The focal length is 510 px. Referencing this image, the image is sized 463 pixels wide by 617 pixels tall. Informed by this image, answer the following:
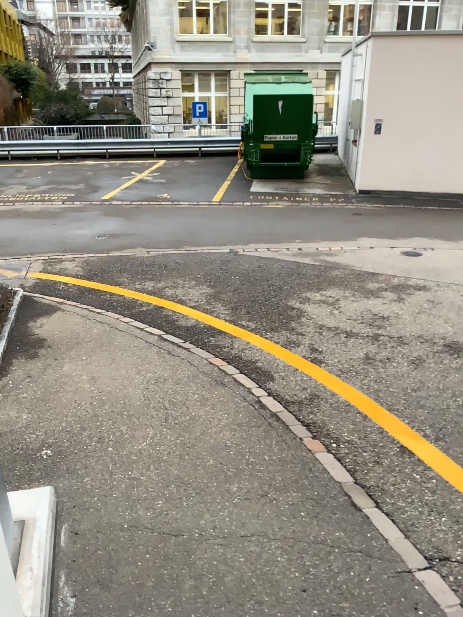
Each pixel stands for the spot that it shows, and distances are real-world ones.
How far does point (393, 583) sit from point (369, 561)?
133 millimetres

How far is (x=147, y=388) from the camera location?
3.73m

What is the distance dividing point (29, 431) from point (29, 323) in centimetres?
187

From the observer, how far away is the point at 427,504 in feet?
8.69

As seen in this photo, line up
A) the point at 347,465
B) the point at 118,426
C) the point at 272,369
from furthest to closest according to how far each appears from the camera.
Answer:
the point at 272,369 → the point at 118,426 → the point at 347,465

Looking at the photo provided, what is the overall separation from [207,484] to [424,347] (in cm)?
254

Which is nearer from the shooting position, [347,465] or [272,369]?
[347,465]

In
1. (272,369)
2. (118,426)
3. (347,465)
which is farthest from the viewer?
(272,369)

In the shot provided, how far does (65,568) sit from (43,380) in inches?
70.9

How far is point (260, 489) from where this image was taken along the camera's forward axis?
273 centimetres

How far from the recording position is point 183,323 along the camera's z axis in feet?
16.0

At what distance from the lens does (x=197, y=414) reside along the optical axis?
11.2ft

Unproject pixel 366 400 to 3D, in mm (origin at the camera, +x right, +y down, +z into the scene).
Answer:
(939, 679, 3523)

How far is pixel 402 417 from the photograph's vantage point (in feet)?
11.1

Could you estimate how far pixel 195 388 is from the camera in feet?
12.3

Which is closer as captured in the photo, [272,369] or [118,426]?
[118,426]

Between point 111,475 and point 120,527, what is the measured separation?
0.40 meters

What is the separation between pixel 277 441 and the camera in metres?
3.14

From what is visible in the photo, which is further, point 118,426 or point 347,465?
point 118,426

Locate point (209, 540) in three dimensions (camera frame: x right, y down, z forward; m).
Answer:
(-0.10, 1.12, 2.41)

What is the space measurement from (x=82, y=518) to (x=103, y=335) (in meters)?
2.26

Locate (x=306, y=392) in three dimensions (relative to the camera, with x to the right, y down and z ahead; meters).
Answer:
(0.55, 0.66, 3.72)

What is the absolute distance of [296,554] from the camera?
2.33m
